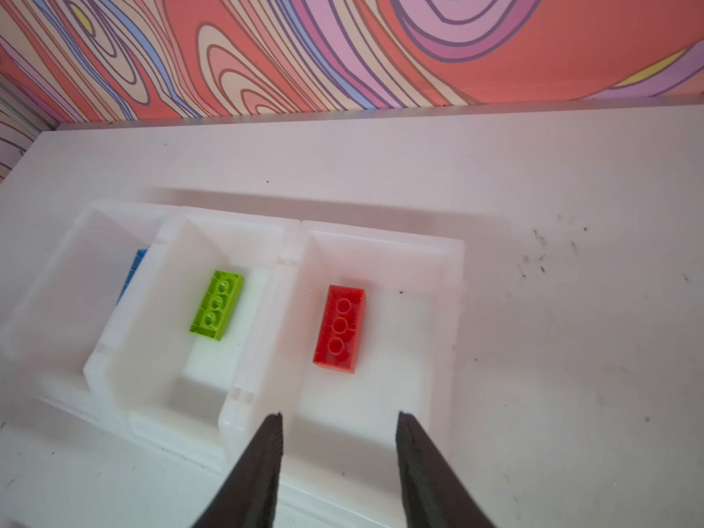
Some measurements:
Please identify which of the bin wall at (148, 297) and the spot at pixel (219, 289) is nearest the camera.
The bin wall at (148, 297)
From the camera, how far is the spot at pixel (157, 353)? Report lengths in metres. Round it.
0.24 metres
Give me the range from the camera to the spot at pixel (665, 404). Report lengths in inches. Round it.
8 inches
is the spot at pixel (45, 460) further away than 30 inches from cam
No
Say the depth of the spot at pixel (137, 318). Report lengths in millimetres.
221 millimetres
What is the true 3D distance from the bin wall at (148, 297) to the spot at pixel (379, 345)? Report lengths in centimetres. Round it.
19 centimetres
